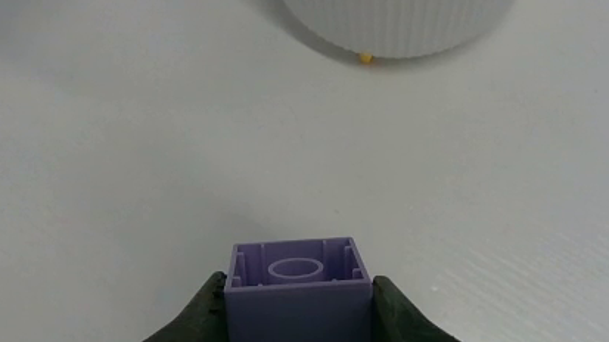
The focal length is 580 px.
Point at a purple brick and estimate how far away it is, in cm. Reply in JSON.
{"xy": [297, 297], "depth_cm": 12.4}
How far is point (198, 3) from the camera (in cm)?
34.4
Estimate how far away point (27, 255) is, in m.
0.314
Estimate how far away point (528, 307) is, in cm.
27.9
